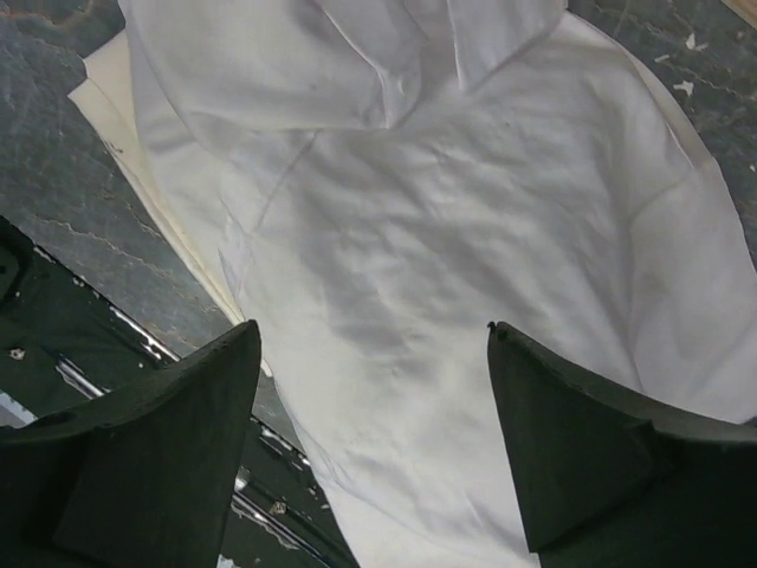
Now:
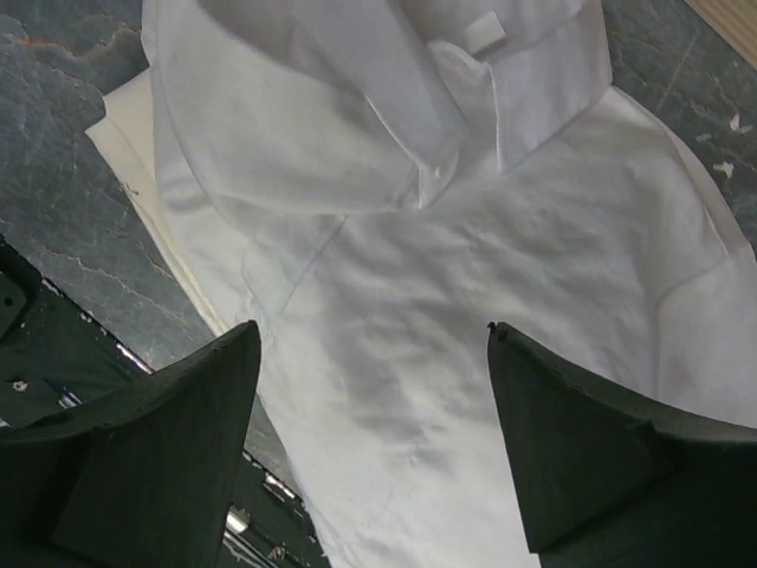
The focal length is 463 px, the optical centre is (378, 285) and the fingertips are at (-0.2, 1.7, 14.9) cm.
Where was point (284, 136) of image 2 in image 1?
[249, 50]
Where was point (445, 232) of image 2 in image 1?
[413, 151]
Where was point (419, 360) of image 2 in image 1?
[395, 270]
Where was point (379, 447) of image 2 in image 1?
[361, 358]
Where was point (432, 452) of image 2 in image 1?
[414, 362]
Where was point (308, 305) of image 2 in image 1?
[283, 219]
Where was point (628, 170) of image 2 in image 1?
[589, 89]
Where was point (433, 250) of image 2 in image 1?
[403, 167]
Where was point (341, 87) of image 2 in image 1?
[300, 0]
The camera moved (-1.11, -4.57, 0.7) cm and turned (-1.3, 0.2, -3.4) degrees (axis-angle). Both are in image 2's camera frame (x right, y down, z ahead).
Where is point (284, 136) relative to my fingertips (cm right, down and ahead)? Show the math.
Same point in image 1: (249, 50)
Lens distortion: small
Corrected for the turn = (249, 50) rotated by (1.3, -0.2, 3.4) degrees = (260, 29)
Parallax in y = 29 - 136 = -107 px
Pixels from centre = 29 - 285 = -256 px
Depth = (focal length · move down - pixels from centre · move ahead) / parallax = (463 · (-4.57) - (-256) · 0.7) / (-107) = (-2115.91 - (-179.2)) / (-107) = -1936.71 / (-107) = 18.1 cm
Right of the camera = (x - centre x) · depth / focal length = (284 - 378) · 18.1 / 463 = -3.7 cm
Down from the camera = (y - centre y) · depth / focal length = (136 - 285) · 18.1 / 463 = -5.8 cm
Offset = (right, down, depth) - fingertips = (-3.7, -5.8, 18.1) - (-0.2, 1.7, 14.9) = (-3.5, -7.5, 3.2) cm
If I closed now, would that point be between the fingertips? no
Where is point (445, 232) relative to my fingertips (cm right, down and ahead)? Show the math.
Same point in image 1: (413, 151)
Lens distortion: small
Corrected for the turn = (413, 151) rotated by (1.3, -0.2, 3.4) degrees = (420, 142)
Parallax in y = 142 - 232 = -90 px
Pixels from centre = 142 - 285 = -143 px
Depth = (focal length · move down - pixels from centre · move ahead) / parallax = (463 · (-4.57) - (-143) · 0.7) / (-90) = (-2115.91 - (-100.1)) / (-90) = -2015.81 / (-90) = 22.4 cm
Right of the camera = (x - centre x) · depth / focal length = (445 - 378) · 22.4 / 463 = 3.2 cm
Down from the camera = (y - centre y) · depth / focal length = (232 - 285) · 22.4 / 463 = -2.6 cm
Offset = (right, down, depth) - fingertips = (3.2, -2.6, 22.4) - (-0.2, 1.7, 14.9) = (3.4, -4.3, 7.5) cm
If I closed now, would that point be between the fingertips? no
